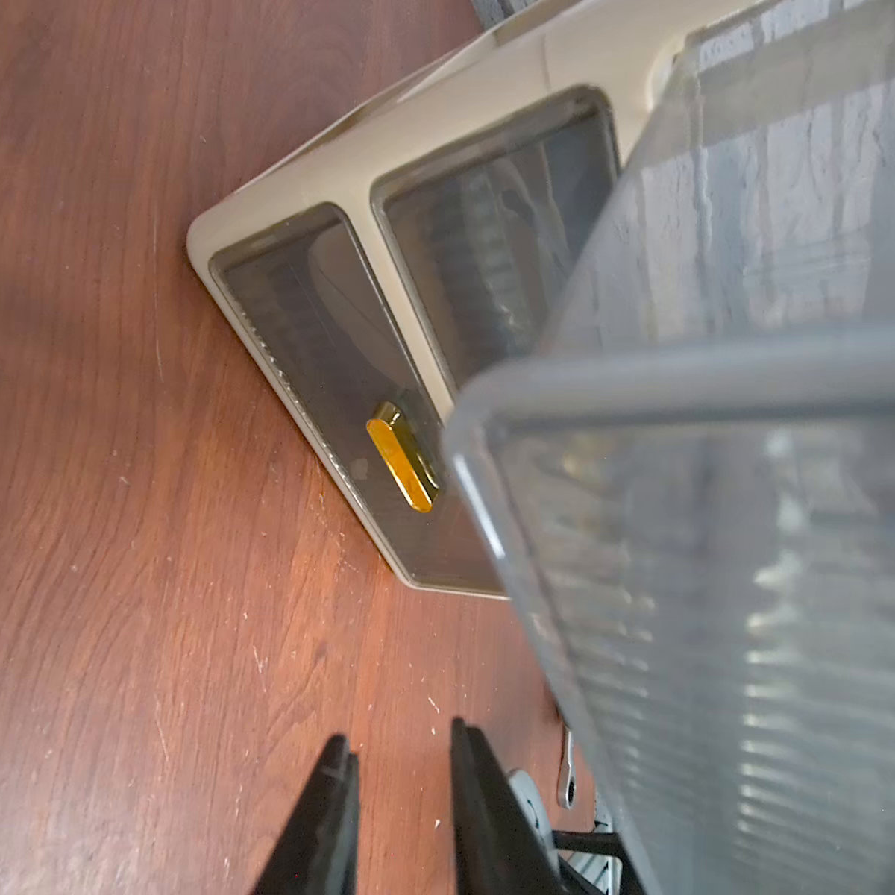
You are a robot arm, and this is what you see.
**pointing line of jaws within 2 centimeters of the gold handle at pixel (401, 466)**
Yes

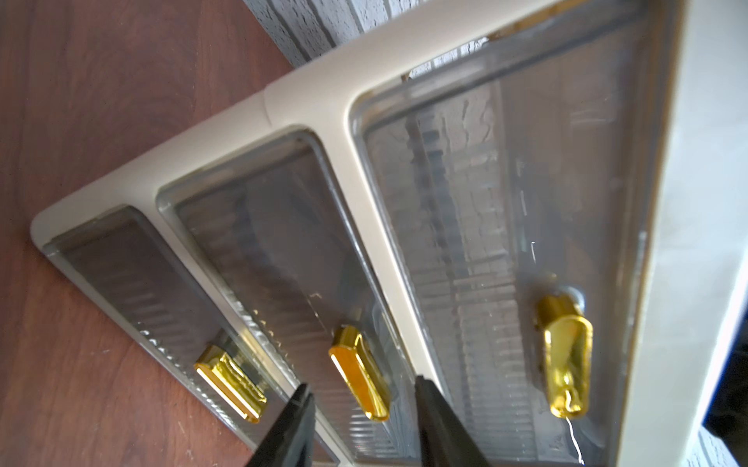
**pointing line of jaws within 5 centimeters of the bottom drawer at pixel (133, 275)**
No

